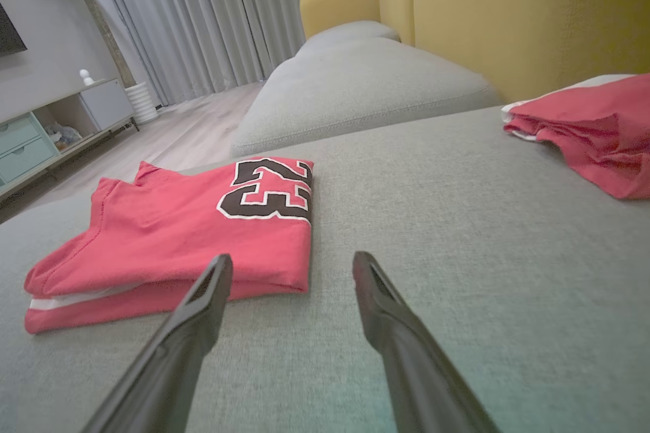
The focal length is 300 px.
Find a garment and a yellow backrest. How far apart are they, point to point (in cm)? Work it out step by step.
Garment: at (173, 219), depth ≈ 23.1 cm
Yellow backrest: at (540, 42), depth ≈ 45.1 cm
Difference in the image plane ≈ 56.9 cm
Depth difference = 45.1 - 23.1 = 22.0 cm
Total distance = √(difference in the image plane² + depth difference²) = √(56.9² + 22.0²) = 61.0 cm
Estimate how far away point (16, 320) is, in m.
0.241
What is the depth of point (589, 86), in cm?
26.0
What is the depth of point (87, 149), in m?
2.836
